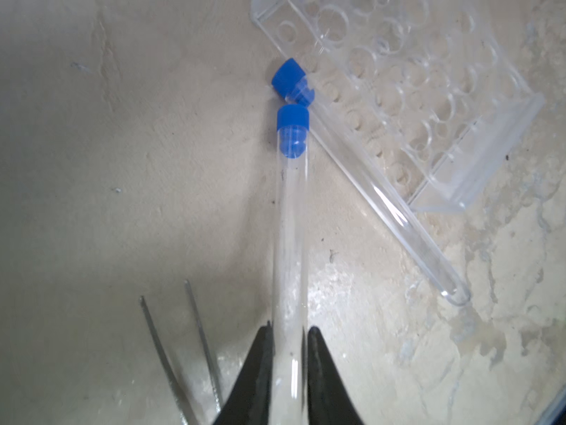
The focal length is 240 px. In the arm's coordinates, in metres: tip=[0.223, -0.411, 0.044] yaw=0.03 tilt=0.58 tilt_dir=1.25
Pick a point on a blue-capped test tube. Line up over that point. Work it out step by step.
Blue-capped test tube: pixel (293, 157)
Going straight down, the gripper lands at: (278, 319)
Offset right in the image ≈ 0.007 m
Offset up in the image ≈ 0.076 m
Image right, in the arm's axes = (cos(yaw), sin(yaw)) = (cos(0.03), sin(0.03)) = (1.000, 0.030)
Image up, in the arm's axes = (-sin(yaw), cos(yaw)) = (-0.030, 1.000)
Move = offset right · image right + offset up · image up = 0.007 · (1.000, 0.030) + 0.076 · (-0.030, 1.000) = (0.005, 0.076) m
New position = tip + move = (0.223, -0.411) + (0.005, 0.076) = (0.228, -0.335) m
Length of the move = √(0.005² + 0.076²) = 0.076 m
Already lined up (within 0.02 m)? 0.076 ≥ 0.02, so no
